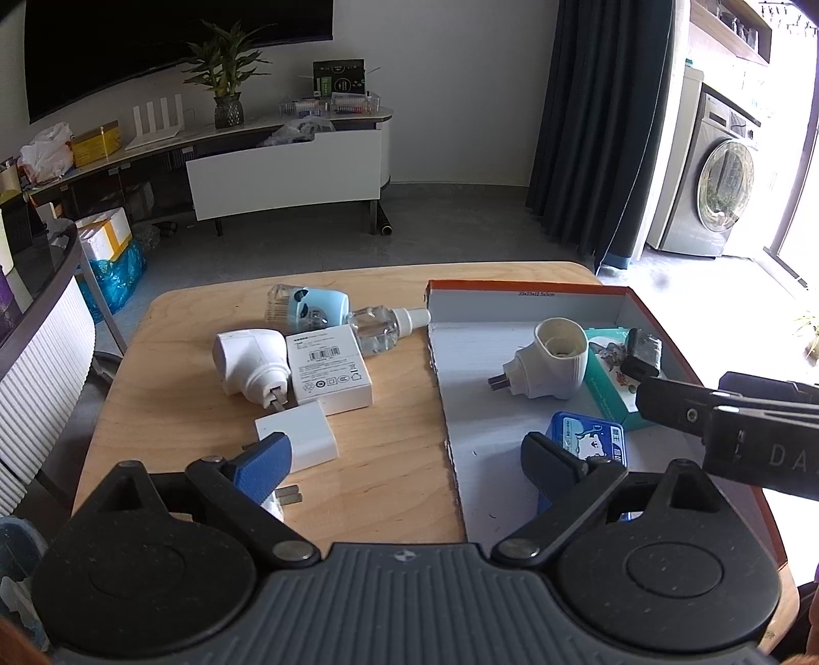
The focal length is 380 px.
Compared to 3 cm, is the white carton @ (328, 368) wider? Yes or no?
yes

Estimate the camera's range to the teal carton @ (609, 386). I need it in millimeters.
Approximately 276 mm.

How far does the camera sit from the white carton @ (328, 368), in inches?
It's roughly 11.2 in from the lens.

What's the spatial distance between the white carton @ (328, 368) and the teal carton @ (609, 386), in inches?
8.8 in

